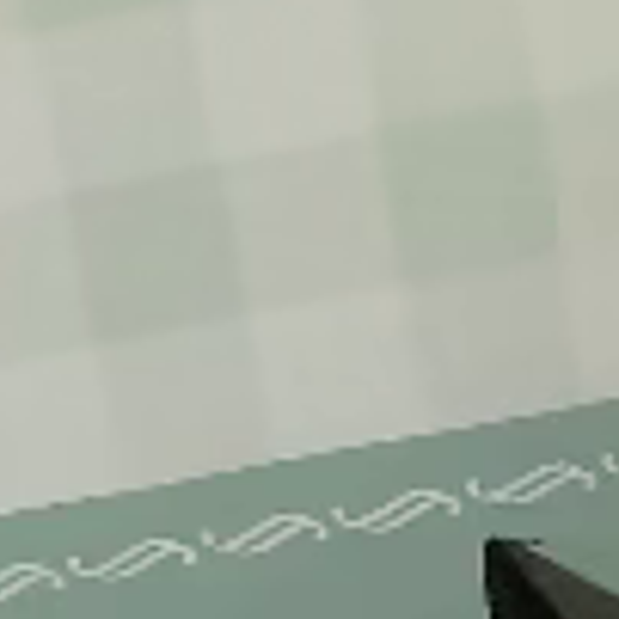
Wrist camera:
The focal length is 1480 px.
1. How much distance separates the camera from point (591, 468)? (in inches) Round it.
about 15in
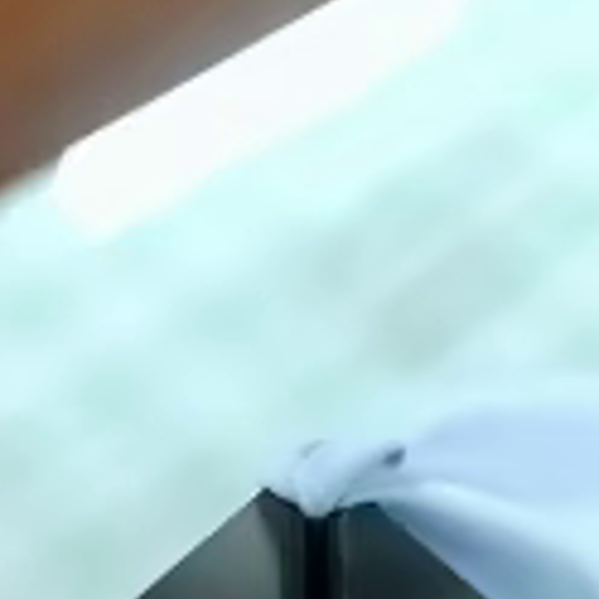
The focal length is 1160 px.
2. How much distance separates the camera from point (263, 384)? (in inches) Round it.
about 25in
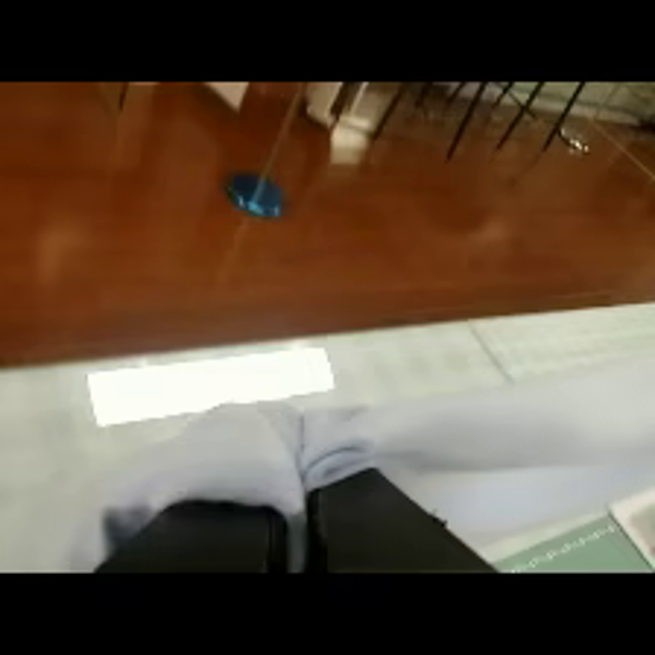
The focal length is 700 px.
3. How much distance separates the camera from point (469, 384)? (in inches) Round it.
about 43in
